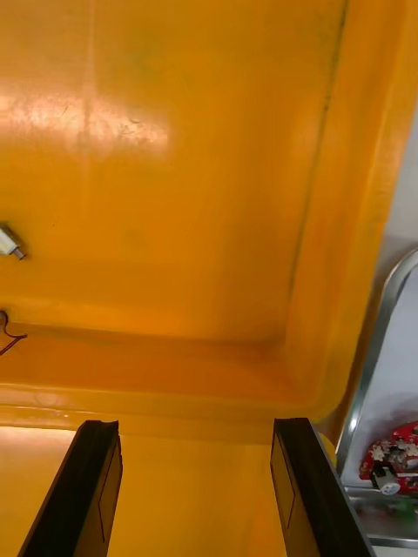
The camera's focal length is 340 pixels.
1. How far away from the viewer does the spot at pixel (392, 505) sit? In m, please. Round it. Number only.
0.30
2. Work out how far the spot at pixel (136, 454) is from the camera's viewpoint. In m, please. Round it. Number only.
0.28
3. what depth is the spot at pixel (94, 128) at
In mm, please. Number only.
219
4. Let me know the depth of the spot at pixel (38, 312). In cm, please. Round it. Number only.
25
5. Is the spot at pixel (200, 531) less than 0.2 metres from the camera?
No
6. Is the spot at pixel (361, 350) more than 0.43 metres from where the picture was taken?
No
